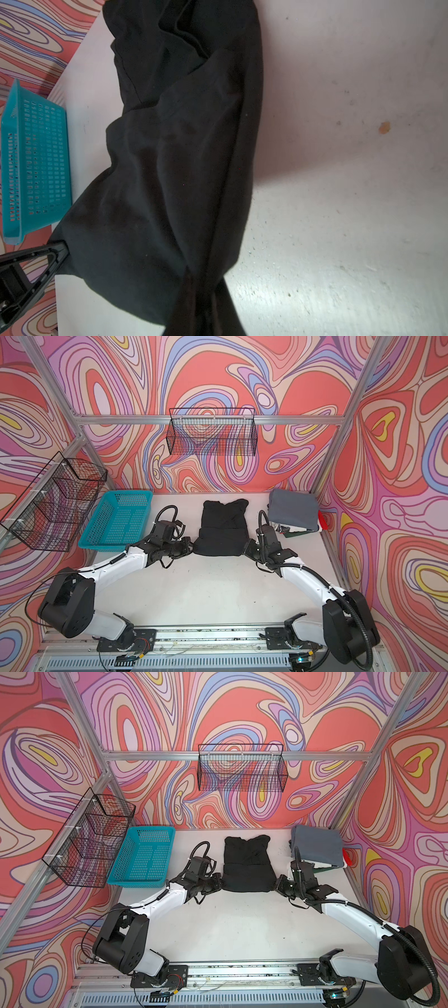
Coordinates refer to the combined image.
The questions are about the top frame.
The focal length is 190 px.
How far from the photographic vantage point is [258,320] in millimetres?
192

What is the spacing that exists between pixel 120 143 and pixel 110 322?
0.337 m

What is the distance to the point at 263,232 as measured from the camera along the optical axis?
0.191 m

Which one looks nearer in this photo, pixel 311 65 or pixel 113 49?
pixel 311 65

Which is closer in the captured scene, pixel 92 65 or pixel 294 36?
pixel 294 36

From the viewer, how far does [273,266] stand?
0.186 metres

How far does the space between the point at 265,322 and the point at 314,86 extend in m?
0.207

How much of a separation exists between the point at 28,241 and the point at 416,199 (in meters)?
0.842

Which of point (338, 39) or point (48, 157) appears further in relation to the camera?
point (48, 157)

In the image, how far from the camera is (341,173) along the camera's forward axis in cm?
16.0

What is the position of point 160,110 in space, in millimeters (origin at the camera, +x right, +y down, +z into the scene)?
(-77, -64, 216)

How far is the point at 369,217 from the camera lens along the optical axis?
0.495ft

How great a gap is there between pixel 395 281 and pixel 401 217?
42 mm

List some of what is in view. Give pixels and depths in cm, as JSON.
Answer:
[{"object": "turquoise perforated basket", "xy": [34, 163], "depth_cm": 37.8}]

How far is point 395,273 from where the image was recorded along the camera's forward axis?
5.69 inches

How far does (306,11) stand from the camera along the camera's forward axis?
17.2cm

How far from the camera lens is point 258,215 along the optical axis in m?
0.193

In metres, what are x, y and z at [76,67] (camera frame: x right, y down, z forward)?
(-0.380, -0.241, 0.438)
